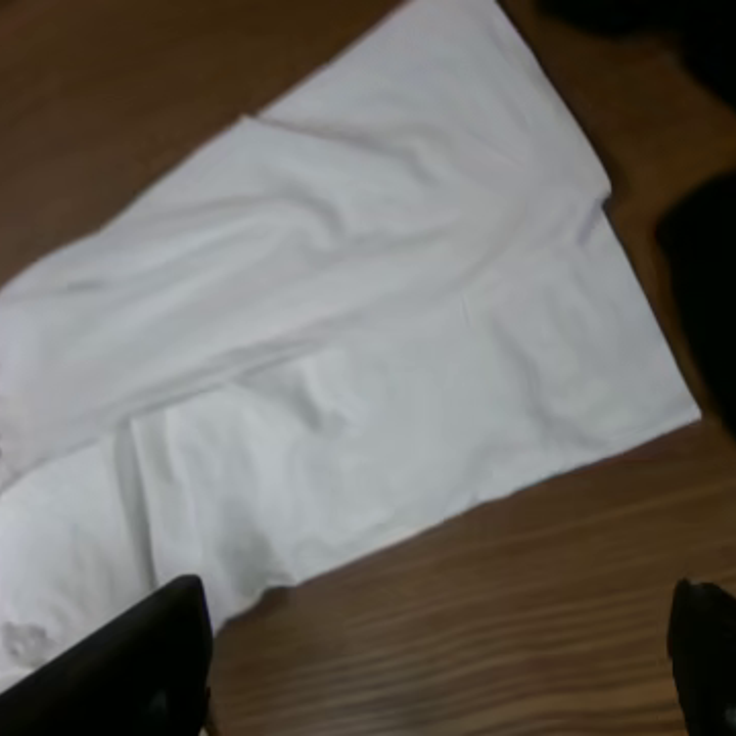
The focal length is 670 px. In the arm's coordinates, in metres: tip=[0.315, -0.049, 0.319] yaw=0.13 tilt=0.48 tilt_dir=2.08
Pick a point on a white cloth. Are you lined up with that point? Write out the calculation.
White cloth: at (344, 344)
Going straight down, the gripper lands at: (556, 429)
Gap right in the image ≈ -0.143 m
Gap up in the image ≈ 0.054 m
Image right, in the arm's axes = (cos(yaw), sin(yaw)) = (cos(0.13), sin(0.13)) = (0.992, 0.130)
Image up, in the arm's axes = (-sin(yaw), cos(yaw)) = (-0.130, 0.992)
Move = gap right · image right + gap up · image up = -0.143 · (0.992, 0.130) + 0.054 · (-0.130, 0.992) = (-0.149, 0.035) m
New position = tip + move = (0.315, -0.049) + (-0.149, 0.035) = (0.166, -0.014) m
Distance to move = √((-0.149)² + 0.035²) = 0.153 m
Lined up (within 0.02 m)? 0.153 ≥ 0.02, so no
